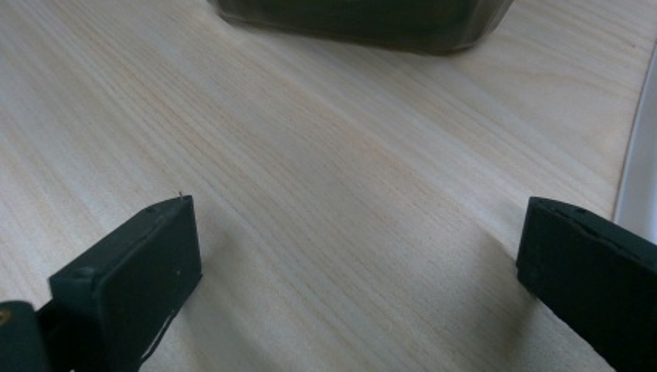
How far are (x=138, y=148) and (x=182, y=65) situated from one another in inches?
1.59

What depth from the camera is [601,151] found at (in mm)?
116

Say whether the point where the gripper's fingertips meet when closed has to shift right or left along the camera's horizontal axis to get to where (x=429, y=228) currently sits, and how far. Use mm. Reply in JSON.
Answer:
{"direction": "right", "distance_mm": 23}

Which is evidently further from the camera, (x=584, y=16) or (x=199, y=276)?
(x=584, y=16)

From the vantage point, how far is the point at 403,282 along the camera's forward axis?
9.7cm

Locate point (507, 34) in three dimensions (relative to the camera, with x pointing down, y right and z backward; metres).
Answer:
(-0.064, 0.077, -0.143)

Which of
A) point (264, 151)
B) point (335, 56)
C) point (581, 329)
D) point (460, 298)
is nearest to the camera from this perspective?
point (581, 329)

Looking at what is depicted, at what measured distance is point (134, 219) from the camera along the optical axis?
7.0 centimetres

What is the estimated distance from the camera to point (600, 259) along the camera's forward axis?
64 mm

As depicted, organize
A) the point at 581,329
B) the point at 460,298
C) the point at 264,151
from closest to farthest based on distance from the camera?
the point at 581,329
the point at 460,298
the point at 264,151

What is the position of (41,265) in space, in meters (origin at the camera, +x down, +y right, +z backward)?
(0.024, -0.085, -0.099)

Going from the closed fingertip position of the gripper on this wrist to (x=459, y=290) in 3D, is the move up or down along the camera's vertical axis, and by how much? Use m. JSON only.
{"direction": "down", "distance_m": 0.023}

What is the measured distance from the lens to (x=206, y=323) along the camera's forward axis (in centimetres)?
9.2

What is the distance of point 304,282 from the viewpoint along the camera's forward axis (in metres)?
0.097

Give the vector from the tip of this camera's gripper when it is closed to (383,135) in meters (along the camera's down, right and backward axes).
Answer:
(-0.024, 0.011, -0.008)

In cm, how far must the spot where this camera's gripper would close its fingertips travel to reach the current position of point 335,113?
3.6

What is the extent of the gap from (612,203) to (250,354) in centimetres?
12.0

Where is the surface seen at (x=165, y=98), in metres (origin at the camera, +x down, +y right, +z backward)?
(-0.033, -0.062, -0.128)

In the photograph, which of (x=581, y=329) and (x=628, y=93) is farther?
(x=628, y=93)

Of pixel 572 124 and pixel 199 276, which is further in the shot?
pixel 572 124

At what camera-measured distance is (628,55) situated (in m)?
0.137

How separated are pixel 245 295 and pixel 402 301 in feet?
0.145

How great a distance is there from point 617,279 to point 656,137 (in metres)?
0.092

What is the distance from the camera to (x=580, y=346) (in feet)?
0.291

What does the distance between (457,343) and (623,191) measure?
76mm

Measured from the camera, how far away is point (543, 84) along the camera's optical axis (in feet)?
0.428
